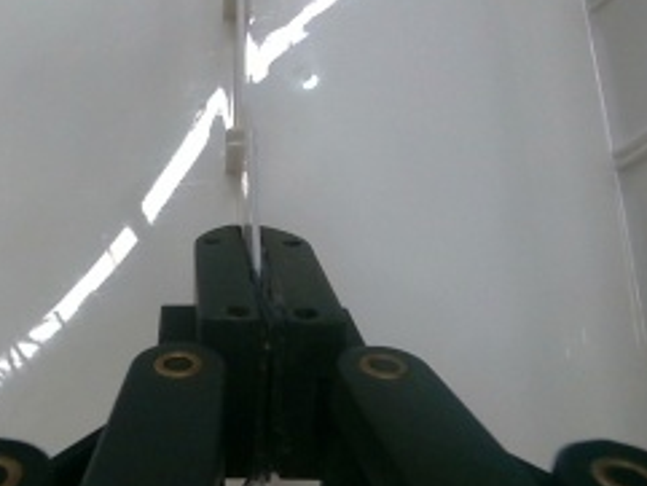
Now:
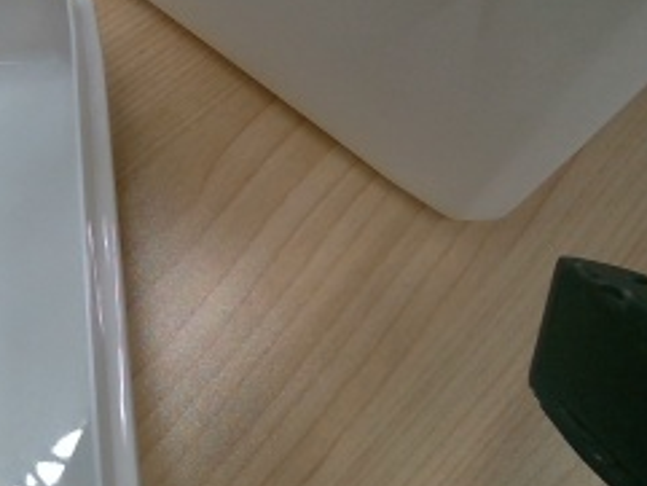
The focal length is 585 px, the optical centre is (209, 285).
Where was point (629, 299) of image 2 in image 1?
on the gripper
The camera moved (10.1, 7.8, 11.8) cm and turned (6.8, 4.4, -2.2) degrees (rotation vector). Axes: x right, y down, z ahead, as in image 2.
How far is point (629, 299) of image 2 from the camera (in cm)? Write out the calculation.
Match in image 1: it moves with the camera, so can't triangulate
Estimated depth ≈ 6.6 cm
